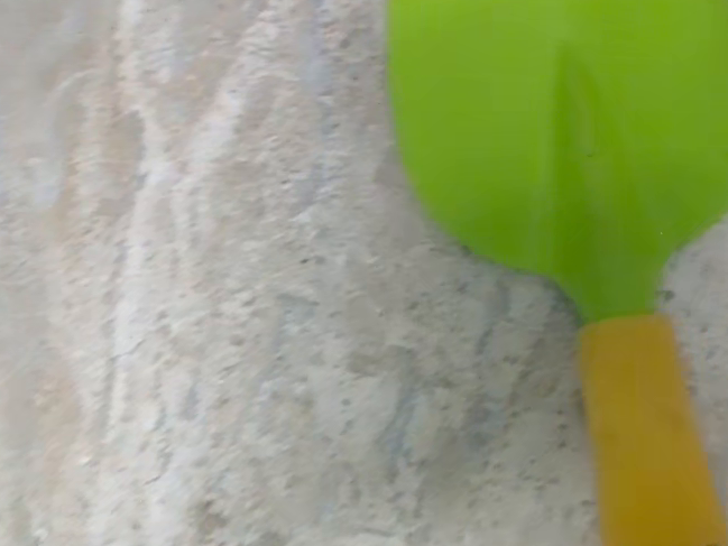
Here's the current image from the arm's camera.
Compute the depth of the point at 328,503 in camera coordinates.
Options: 100 mm | 152 mm
Answer:
152 mm
Compute the depth of the point at 659,285 in camera coordinates.
Options: 254 mm | 75 mm | 467 mm | 139 mm
Answer:
139 mm
Compute the depth of the point at 675,247 in camera coordinates.
Options: 343 mm | 134 mm | 215 mm
Answer:
134 mm
Compute the depth of the point at 312,538 in camera coordinates.
Options: 152 mm | 306 mm | 216 mm
Answer:
152 mm
Compute the depth of the point at 519,315 in camera coordinates.
Options: 144 mm | 76 mm
Answer:
144 mm
Compute the depth of the point at 694,174 in camera coordinates.
Options: 131 mm | 65 mm | 93 mm | 46 mm
Answer:
131 mm
